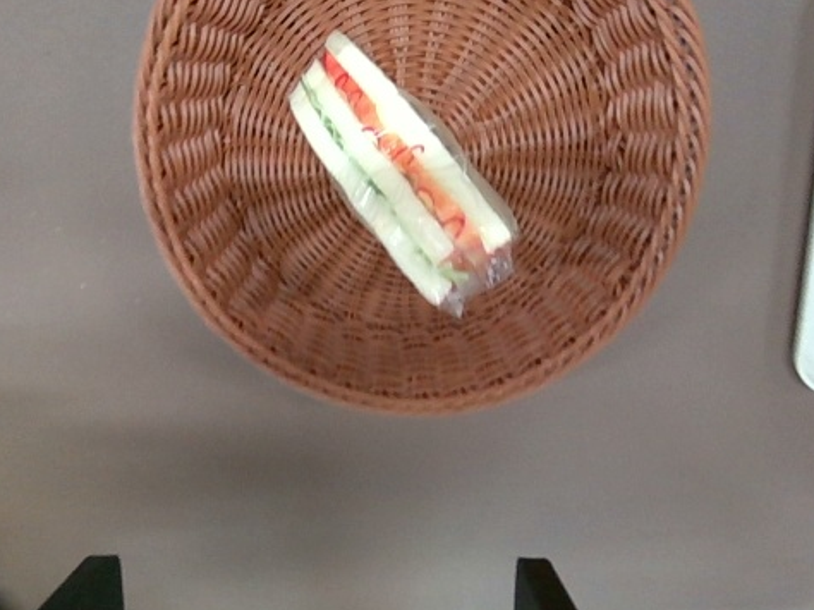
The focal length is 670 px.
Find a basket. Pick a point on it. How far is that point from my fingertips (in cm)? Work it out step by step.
Where the fingertips would meet: pixel (324, 566), depth ≈ 16.3 cm
Basket: pixel (550, 43), depth ≈ 35.2 cm
Forward = object depth - fingertip depth = 35.2 - 16.3 = 18.9 cm
Right of the fingertips ≈ 10.6 cm
Down from the fingertips ≈ -21.6 cm
Distance = √(forward² + right² + down²) = √(18.9² + 10.6² + (-21.6)²) = 30.6 cm
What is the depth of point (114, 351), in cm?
45.8
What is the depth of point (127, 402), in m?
0.475
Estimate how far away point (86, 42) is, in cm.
37.4
